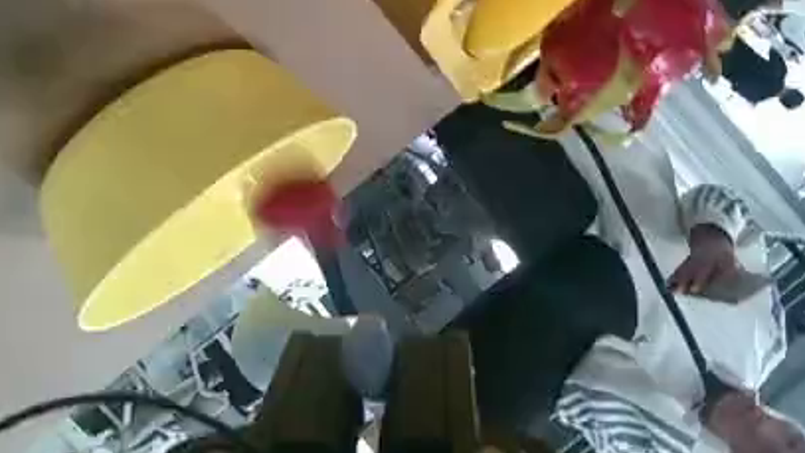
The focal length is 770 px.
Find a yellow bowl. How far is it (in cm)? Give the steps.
Location: (147, 190)
Edges: (60, 261), (302, 86)
Apparent span = sqrt((302 - 60)^2 + (261 - 86)^2) = 299 px
Physical span ≈ 9.6 cm
Depth = focal length * physical span / apparent span = 770 * 9.6 / 299 = 24.7 cm
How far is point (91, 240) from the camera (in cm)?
23.2
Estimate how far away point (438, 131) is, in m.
1.253
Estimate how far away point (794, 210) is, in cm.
638.4
